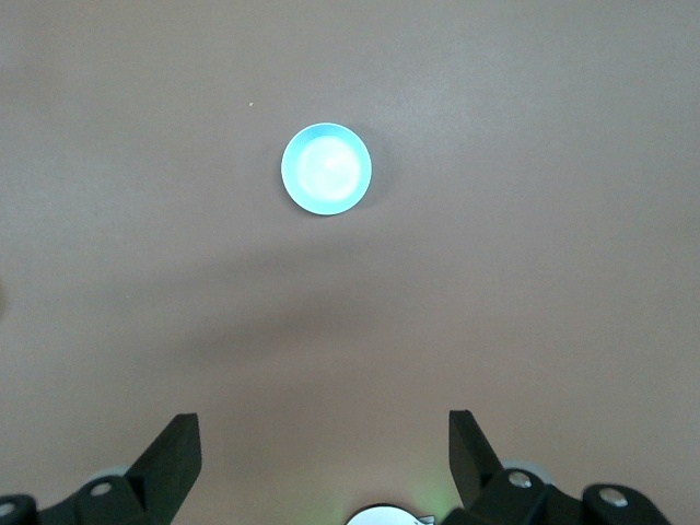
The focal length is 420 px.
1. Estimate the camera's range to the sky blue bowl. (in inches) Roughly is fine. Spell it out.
twenty-four inches
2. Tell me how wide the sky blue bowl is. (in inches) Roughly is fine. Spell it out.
five inches
